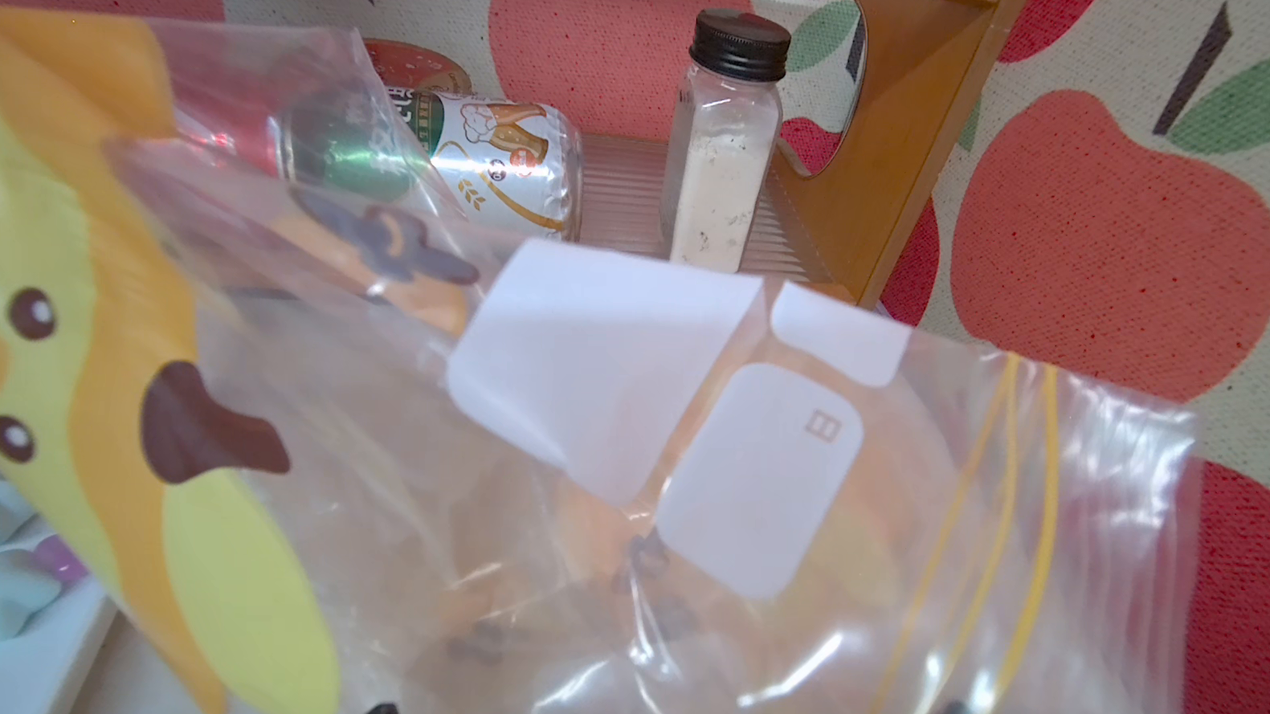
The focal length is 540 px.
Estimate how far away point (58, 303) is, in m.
0.09
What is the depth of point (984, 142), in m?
0.36
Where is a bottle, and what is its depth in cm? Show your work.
Location: (730, 101)
Edge pixels: (673, 129), (772, 149)
Apparent size = √((772 - 673)² + (149 - 129)²) = 101 px
True size ≈ 4.8 cm
Distance = focal length · true size / apparent size = 540 · 4.8 / 101 = 25.7 cm
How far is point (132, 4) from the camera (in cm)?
32.6
